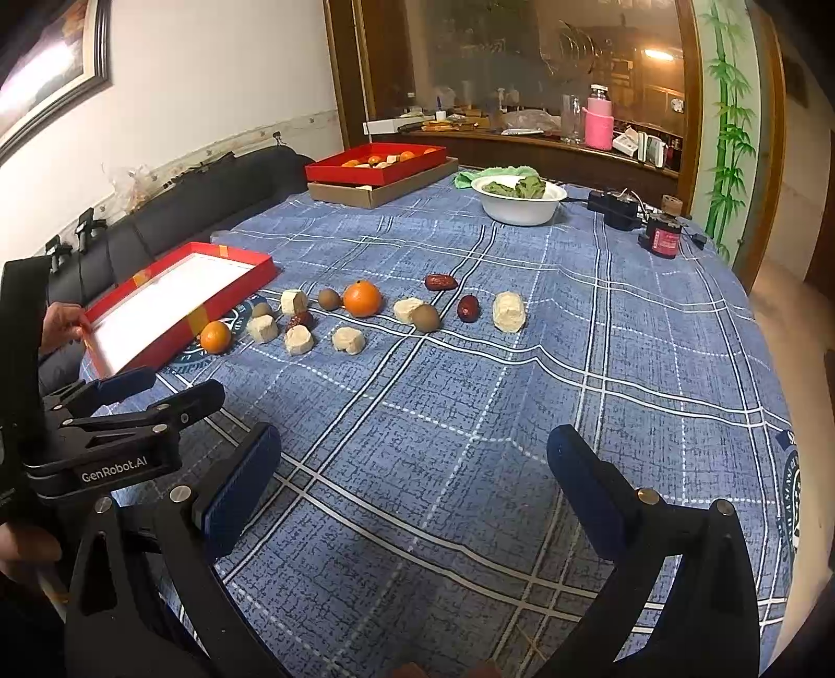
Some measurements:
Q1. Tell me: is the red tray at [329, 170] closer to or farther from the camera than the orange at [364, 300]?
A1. Farther.

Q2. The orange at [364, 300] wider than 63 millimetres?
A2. No.

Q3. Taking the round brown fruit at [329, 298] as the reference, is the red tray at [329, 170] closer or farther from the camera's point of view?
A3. Farther.

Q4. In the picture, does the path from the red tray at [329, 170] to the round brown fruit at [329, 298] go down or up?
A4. Down.

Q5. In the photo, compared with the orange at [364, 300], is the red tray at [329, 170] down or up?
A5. Up.

